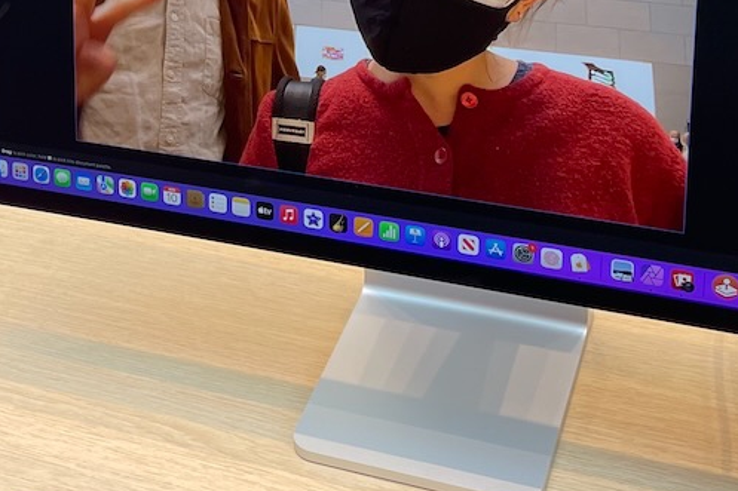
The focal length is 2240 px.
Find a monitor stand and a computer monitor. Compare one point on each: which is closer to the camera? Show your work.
Monitor stand: pixel (446, 389), depth ≈ 129.6 cm
Computer monitor: pixel (660, 40), depth ≈ 117.5 cm
Compare the depths: 117.5 < 129.6
Closer to the camera: computer monitor
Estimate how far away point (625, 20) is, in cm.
118.1
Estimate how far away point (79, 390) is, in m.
1.33
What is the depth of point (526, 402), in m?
1.28
